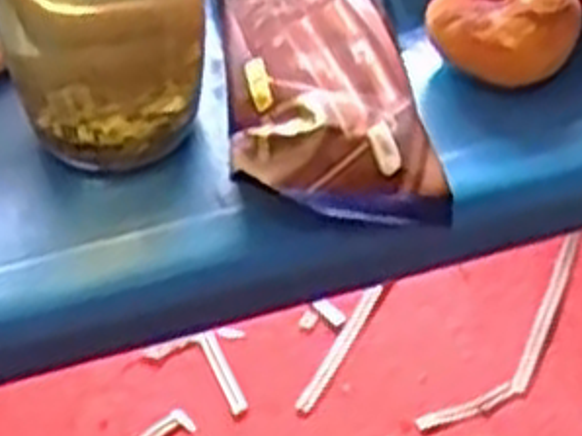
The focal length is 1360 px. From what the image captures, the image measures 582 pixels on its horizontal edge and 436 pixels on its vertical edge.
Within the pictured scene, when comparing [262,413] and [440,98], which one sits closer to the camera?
[440,98]

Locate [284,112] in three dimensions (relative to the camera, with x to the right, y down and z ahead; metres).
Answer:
(-0.003, -0.039, 0.496)

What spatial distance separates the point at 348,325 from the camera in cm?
104.4

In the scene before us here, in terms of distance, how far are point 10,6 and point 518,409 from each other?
62.5 cm

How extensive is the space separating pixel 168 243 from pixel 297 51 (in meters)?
0.097

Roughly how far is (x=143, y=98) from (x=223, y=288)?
0.259 feet

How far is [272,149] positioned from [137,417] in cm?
53.4

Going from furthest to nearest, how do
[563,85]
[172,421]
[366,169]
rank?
[172,421] > [563,85] > [366,169]

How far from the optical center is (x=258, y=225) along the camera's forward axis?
482mm

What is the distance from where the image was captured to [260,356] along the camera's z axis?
1.018 metres

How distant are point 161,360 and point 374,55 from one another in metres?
0.529

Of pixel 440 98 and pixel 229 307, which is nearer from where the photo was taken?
pixel 229 307

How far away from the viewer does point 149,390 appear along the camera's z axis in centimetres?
99.5

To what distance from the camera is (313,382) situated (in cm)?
101.3

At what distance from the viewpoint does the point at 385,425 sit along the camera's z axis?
991 mm

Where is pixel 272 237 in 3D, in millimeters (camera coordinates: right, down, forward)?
(-7, 7, 483)

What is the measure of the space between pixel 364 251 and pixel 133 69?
0.108 meters

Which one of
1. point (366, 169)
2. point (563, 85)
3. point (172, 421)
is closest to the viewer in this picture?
point (366, 169)

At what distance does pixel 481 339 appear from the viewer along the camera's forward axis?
105.0cm

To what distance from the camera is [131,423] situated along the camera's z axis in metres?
0.979

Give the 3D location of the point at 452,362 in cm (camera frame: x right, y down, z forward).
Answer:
(12.1, 10.8, 103.2)

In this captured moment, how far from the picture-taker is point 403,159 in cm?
48.7
